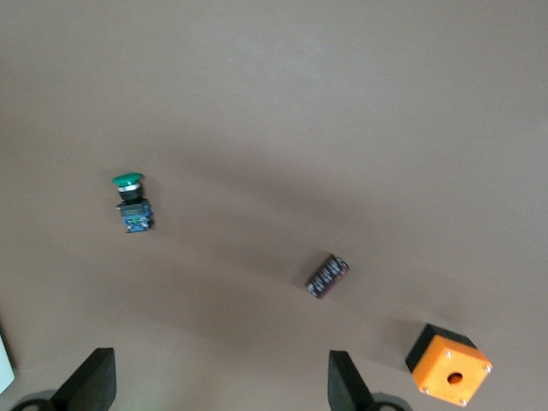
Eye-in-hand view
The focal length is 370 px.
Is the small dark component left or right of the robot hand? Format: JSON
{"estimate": "right"}
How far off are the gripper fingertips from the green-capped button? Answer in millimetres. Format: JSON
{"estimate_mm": 379}
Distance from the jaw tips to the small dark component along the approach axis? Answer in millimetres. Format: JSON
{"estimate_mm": 341}
